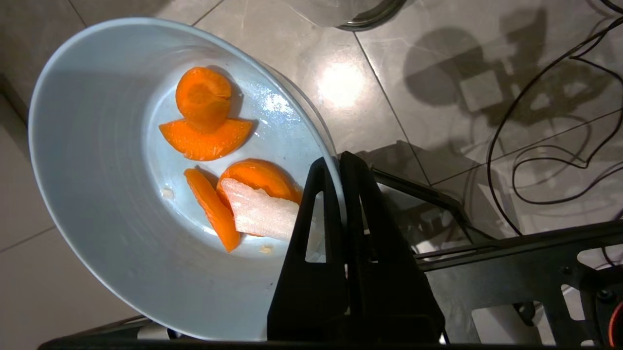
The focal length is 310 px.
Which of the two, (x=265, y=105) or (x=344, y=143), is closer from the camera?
(x=265, y=105)

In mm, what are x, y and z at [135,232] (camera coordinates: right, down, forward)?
(-78, 25, 136)

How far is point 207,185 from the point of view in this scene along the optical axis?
5.35 inches

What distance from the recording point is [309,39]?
2.308 ft

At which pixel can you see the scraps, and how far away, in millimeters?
(209, 127), 122 millimeters

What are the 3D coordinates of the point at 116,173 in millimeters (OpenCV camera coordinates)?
(-84, -1, 133)

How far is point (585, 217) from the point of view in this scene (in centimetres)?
68.9

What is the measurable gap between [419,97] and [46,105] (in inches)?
26.58

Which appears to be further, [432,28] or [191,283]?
[432,28]

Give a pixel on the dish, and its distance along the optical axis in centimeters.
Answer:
(122, 160), 13.4 centimeters

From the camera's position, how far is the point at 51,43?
90.7 cm

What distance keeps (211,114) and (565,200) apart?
827 mm

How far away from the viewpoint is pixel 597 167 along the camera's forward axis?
647 mm

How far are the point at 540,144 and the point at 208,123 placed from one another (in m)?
0.748

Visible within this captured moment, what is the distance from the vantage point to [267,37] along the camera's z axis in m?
0.729

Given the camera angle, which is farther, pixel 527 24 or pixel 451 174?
pixel 451 174

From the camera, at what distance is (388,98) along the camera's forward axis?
2.283ft

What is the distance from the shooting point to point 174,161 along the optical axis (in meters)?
0.141

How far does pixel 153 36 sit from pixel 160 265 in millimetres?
94
